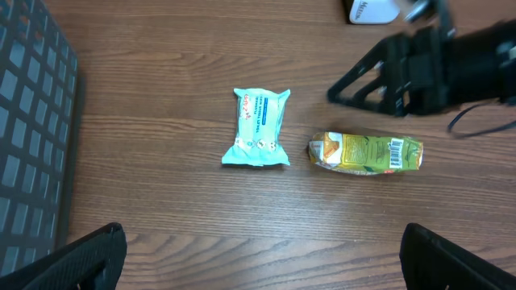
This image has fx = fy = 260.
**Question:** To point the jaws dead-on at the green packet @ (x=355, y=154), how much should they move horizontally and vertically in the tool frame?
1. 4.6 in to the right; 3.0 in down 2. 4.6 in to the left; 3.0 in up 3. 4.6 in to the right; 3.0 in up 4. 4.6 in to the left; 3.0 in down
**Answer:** 1. 4.6 in to the right; 3.0 in down

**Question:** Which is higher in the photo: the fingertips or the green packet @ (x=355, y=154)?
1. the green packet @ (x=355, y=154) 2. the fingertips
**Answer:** 1. the green packet @ (x=355, y=154)

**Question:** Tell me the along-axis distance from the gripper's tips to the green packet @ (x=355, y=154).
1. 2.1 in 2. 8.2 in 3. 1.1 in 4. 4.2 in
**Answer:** 2. 8.2 in

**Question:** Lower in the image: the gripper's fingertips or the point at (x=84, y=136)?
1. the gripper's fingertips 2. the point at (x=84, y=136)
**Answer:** 1. the gripper's fingertips

